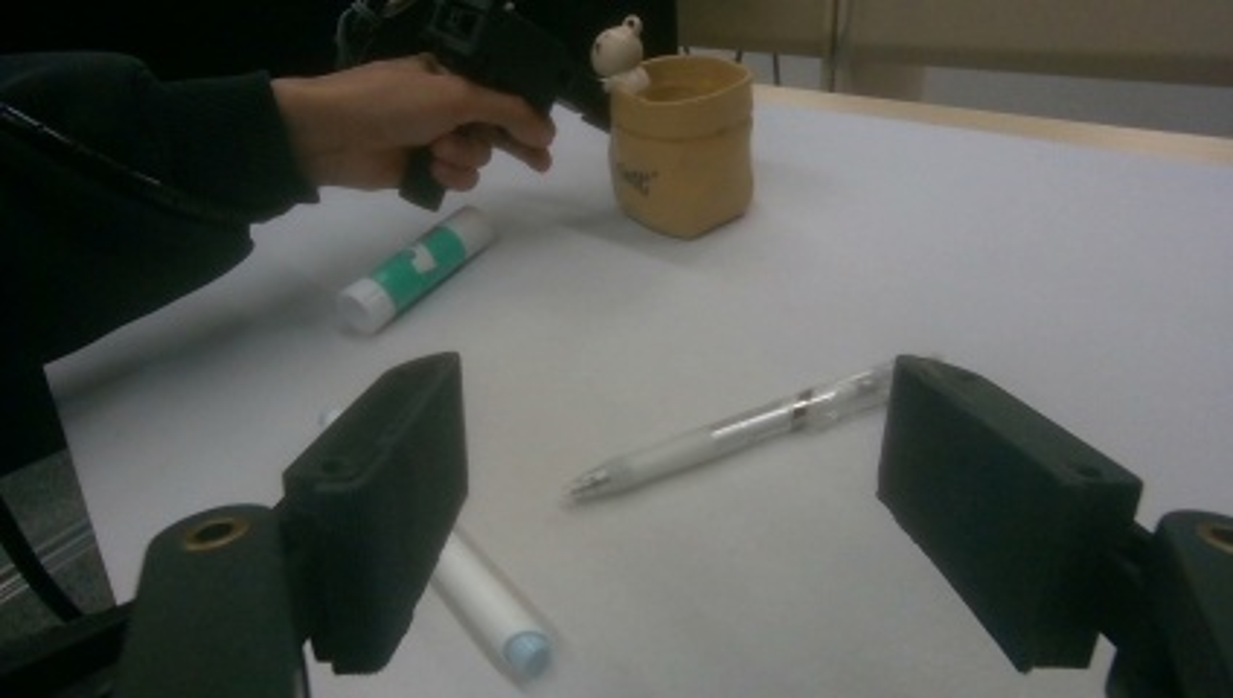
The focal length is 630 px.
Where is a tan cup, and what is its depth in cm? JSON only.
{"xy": [681, 123], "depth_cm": 31.8}
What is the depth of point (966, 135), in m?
0.41
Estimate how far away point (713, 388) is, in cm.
25.5
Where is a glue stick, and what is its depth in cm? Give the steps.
Pixel: (423, 266)
Endpoints: (346, 321), (484, 219)
Span in pixels = √((484 - 346)² + (321 - 219)²) = 172 px
Real span ≈ 9.7 cm
Depth = focal length × real span / span in pixels = 630 × 9.7 / 172 = 35.5 cm
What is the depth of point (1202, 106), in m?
1.51
